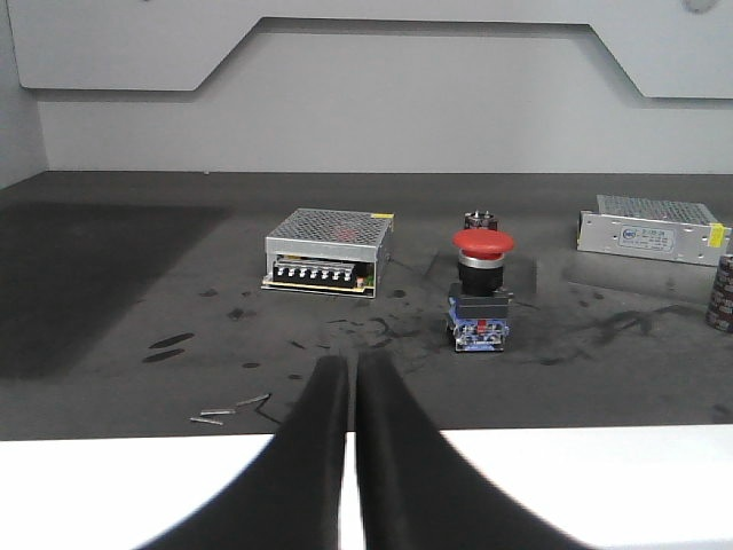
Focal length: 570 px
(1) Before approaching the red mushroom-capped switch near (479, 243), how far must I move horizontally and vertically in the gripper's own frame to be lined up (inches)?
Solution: 3 in to the right, 2 in down.
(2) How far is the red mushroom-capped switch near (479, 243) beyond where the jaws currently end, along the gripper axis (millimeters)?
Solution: Roughly 229 mm.
